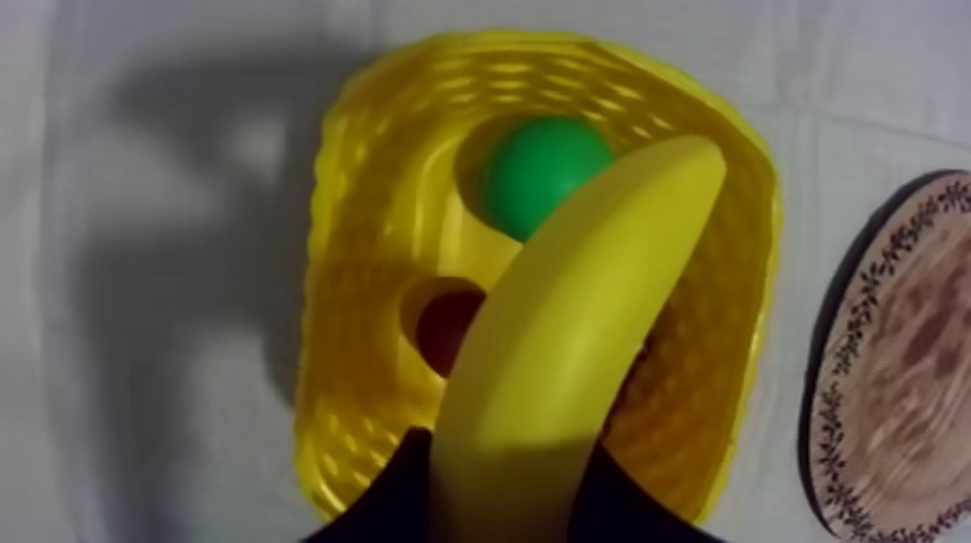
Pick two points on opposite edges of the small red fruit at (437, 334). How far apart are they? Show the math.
Real size ≈ 4.3 cm
Endpoints: (425, 362), (460, 286)
Apparent size = √((460 - 425)² + (362 - 286)²) = 84 px
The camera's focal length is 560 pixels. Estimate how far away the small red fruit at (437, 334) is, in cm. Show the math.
Depth = focal length · real size / apparent size = 560 · 4.3 / 84 = 28.7 cm
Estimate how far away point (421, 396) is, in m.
0.300
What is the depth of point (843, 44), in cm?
29.7
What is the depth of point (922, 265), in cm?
30.5
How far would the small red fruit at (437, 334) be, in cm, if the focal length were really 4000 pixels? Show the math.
Depth = focal length · real size / apparent size = 4000 · 4.3 / 84 = 204.8 cm
